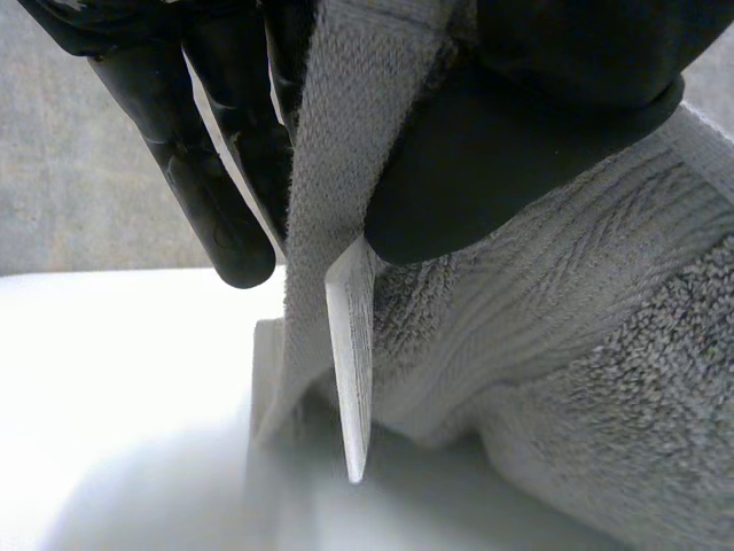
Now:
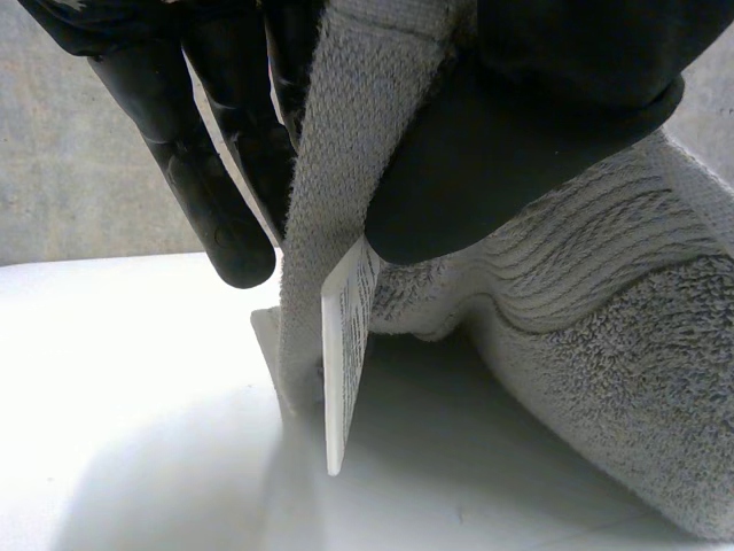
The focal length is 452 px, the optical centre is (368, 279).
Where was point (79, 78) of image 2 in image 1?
[94, 83]
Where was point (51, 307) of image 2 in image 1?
[47, 323]
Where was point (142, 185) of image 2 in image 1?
[154, 195]
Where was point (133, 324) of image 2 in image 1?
[133, 346]
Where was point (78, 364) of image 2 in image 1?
[67, 392]
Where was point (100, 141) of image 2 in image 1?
[112, 148]
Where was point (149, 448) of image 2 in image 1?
[135, 506]
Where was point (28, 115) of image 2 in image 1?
[39, 119]
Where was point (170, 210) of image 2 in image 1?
[182, 222]
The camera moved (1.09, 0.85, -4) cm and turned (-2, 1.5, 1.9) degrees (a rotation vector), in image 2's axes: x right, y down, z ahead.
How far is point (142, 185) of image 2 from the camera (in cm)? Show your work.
In image 1: (154, 195)
Lens distortion: small
Corrected for the turn = (154, 195) rotated by (2, -1.5, -1.9) degrees = (135, 185)
Shift in x = 135 - 142 = -7 px, too small to triangulate
Depth by eye: about 59.4 cm
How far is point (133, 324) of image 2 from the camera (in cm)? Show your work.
In image 1: (133, 346)
Lens distortion: small
Corrected for the turn = (133, 346) rotated by (2, -1.5, -1.9) degrees = (121, 339)
Shift in y = 339 - 324 = 15 px
Pixels from centre = 339 - 279 = 60 px
Depth = (focal length * move down - pixels from centre * move ahead) / shift = (452 * 0.85 - 60 * (-4)) / 15 = (384.2 - (-240)) / 15 = 624.2 / 15 = 41.6 cm
